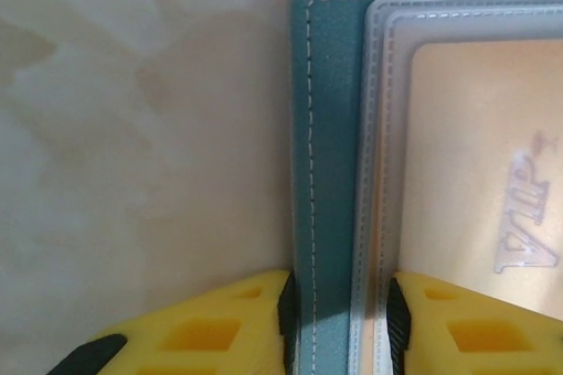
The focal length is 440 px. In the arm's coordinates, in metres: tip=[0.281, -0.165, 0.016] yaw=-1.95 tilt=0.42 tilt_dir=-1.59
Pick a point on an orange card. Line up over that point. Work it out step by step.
Orange card: at (514, 184)
Spot straight below the gripper: (345, 291)
Error right in the picture ≈ 0.032 m
Error up in the picture ≈ 0.025 m
Picture right, in the arm's axes = (cos(yaw), sin(yaw)) = (cos(-1.95), sin(-1.95)) = (-0.370, -0.929)
Picture up, in the arm's axes = (-sin(yaw), cos(yaw)) = (0.929, -0.370)
Move = error right × picture right + error up × picture up = 0.032 × (-0.370, -0.929) + 0.025 × (0.929, -0.370) = (0.011, -0.039) m
Target = tip + move = (0.281, -0.165) + (0.011, -0.039) = (0.292, -0.204) m
Length of the move = √(0.011² + (-0.039)²) = 0.041 m
Lined up before the move (within 0.02 m)? 0.041 ≥ 0.02, so no
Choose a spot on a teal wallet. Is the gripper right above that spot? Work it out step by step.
Teal wallet: at (328, 141)
Spot straight below the gripper: (345, 291)
Error right in the picture ≈ -0.005 m
Error up in the picture ≈ 0.037 m
Picture right, in the arm's axes = (cos(yaw), sin(yaw)) = (cos(-1.95), sin(-1.95)) = (-0.370, -0.929)
Picture up, in the arm's axes = (-sin(yaw), cos(yaw)) = (0.929, -0.370)
Move = error right × picture right + error up × picture up = -0.005 × (-0.370, -0.929) + 0.037 × (0.929, -0.370) = (0.036, -0.009) m
Target = tip + move = (0.281, -0.165) + (0.036, -0.009) = (0.317, -0.174) m
Length of the move = √(0.036² + (-0.009)²) = 0.037 m
Lined up (within 0.02 m)? 0.037 ≥ 0.02, so no
